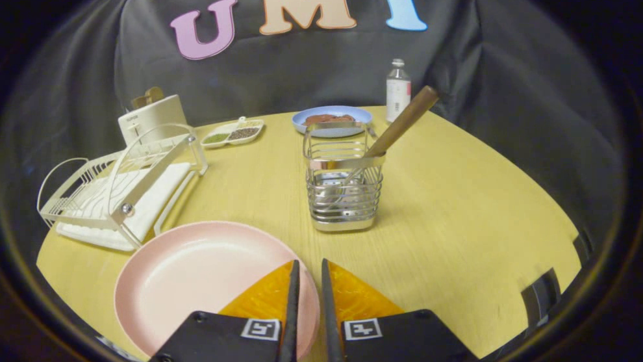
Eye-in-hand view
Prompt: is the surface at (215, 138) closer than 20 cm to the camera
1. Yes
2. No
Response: 2

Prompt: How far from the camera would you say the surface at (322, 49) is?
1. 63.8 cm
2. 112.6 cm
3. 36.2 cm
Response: 1

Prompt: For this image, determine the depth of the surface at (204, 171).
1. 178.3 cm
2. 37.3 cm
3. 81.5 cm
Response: 2

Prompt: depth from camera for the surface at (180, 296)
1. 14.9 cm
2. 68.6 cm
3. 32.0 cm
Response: 1

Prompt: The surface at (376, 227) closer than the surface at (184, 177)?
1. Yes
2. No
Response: 1

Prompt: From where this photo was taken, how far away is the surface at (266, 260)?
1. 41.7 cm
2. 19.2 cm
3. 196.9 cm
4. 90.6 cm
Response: 2

